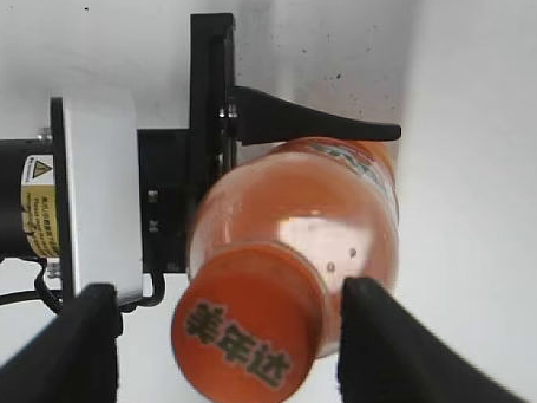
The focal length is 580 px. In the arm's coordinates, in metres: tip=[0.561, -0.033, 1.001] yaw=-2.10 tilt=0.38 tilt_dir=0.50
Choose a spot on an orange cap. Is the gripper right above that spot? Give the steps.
Orange cap: at (247, 323)
Going straight down, the gripper lands at: (229, 321)
Error right in the picture ≈ 0.008 m
Error up in the picture ≈ 0.008 m
Picture right, in the arm's axes = (cos(yaw), sin(yaw)) = (cos(-2.10), sin(-2.10)) = (-0.505, -0.863)
Picture up, in the arm's axes = (-sin(yaw), cos(yaw)) = (0.863, -0.505)
Move = error right × picture right + error up × picture up = 0.008 × (-0.505, -0.863) + 0.008 × (0.863, -0.505) = (0.003, -0.011) m
Goal = tip + move = (0.561, -0.033) + (0.003, -0.011) = (0.564, -0.044) m
Length of the move = √(0.003² + (-0.011)²) = 0.011 m
Lined up (within 0.02 m)? 0.011 < 0.02, so yes
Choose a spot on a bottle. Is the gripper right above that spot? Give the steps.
Bottle: at (301, 219)
Going straight down, the gripper lands at: (229, 321)
Error right in the picture ≈ 0.012 m
Error up in the picture ≈ 0.020 m
Picture right, in the arm's axes = (cos(yaw), sin(yaw)) = (cos(-2.10), sin(-2.10)) = (-0.505, -0.863)
Picture up, in the arm's axes = (-sin(yaw), cos(yaw)) = (0.863, -0.505)
Move = error right × picture right + error up × picture up = 0.012 × (-0.505, -0.863) + 0.020 × (0.863, -0.505) = (0.011, -0.020) m
Goal = tip + move = (0.561, -0.033) + (0.011, -0.020) = (0.572, -0.053) m
Length of the move = √(0.011² + (-0.020)²) = 0.023 m
Lined up (within 0.02 m)? 0.023 ≥ 0.02, so no
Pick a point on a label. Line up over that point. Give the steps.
Label: at (37, 183)
Going straight down, the gripper lands at: (229, 321)
Error right in the picture ≈ -0.105 m
Error up in the picture ≈ 0.006 m
Picture right, in the arm's axes = (cos(yaw), sin(yaw)) = (cos(-2.10), sin(-2.10)) = (-0.505, -0.863)
Picture up, in the arm's axes = (-sin(yaw), cos(yaw)) = (0.863, -0.505)
Move = error right × picture right + error up × picture up = -0.105 × (-0.505, -0.863) + 0.006 × (0.863, -0.505) = (0.058, 0.088) m
Goal = tip + move = (0.561, -0.033) + (0.058, 0.088) = (0.619, 0.055) m
Length of the move = √(0.058² + 0.088²) = 0.105 m
Lined up before the move (within 0.02 m)? 0.105 ≥ 0.02, so no
